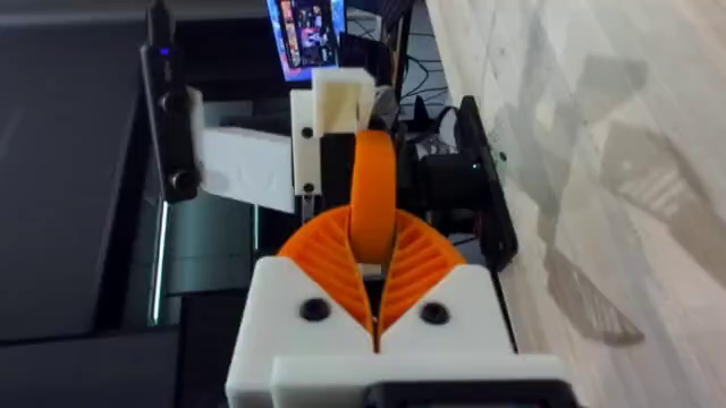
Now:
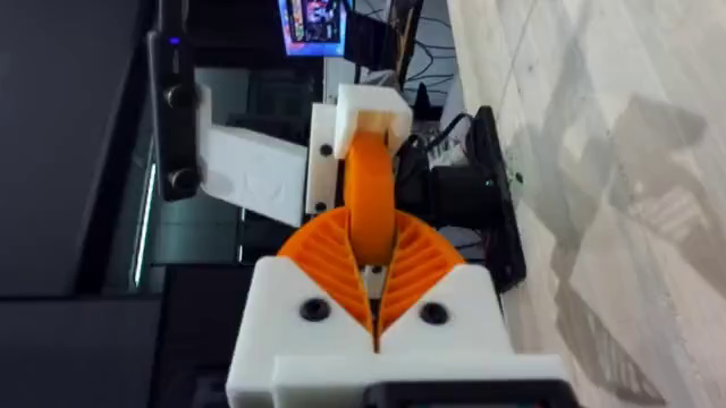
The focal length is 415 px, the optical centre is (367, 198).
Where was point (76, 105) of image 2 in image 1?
[87, 147]
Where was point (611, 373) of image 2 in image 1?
[597, 321]
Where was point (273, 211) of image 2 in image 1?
[268, 200]
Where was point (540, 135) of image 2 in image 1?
[517, 112]
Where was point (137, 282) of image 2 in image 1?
[155, 317]
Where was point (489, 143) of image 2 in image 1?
[474, 129]
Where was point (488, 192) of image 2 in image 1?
[475, 174]
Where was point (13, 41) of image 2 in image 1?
[25, 91]
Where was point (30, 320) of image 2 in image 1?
[51, 359]
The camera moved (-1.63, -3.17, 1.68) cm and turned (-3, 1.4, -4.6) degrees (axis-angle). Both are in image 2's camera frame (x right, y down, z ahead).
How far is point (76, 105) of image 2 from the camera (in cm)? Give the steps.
In image 1: (87, 147)
Lens distortion: small
With the camera's turn undone = (87, 147) rotated by (3, -1.4, 4.6) degrees = (75, 100)
Disparity in y = 100 - 105 = -5 px, too small to triangulate
Depth ≈ 253.3 cm
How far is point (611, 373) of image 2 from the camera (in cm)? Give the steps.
In image 1: (597, 321)
Lens distortion: small
With the camera's turn undone = (597, 321) rotated by (3, -1.4, 4.6) degrees = (571, 313)
Disparity in y = 313 - 373 = -60 px
Pixels from centre = 313 - 198 = 115 px
Depth = (focal length · move down - pixels from centre · move ahead) / disparity = (415 · (-3.17) - 115 · 1.68) / (-60) = (-1315.55 - 193.2) / (-60) = -1508.75 / (-60) = 25.1 cm
